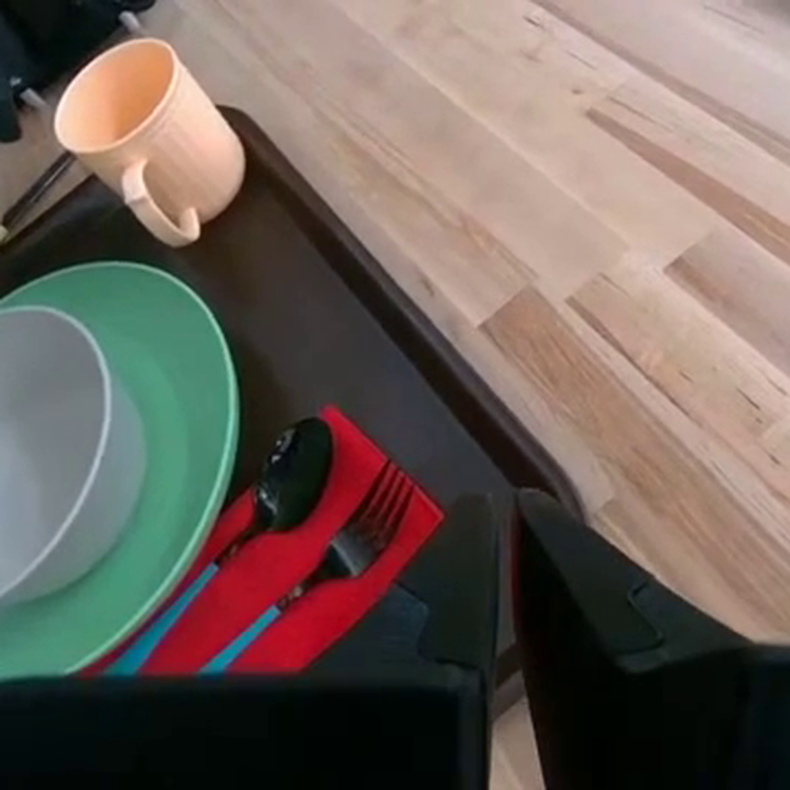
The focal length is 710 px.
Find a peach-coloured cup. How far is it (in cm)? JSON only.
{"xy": [141, 161], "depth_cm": 40.6}
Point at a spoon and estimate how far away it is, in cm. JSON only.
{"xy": [297, 464], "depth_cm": 35.3}
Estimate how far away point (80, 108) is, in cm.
43.2
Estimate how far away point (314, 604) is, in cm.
34.2
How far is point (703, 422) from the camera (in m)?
0.327
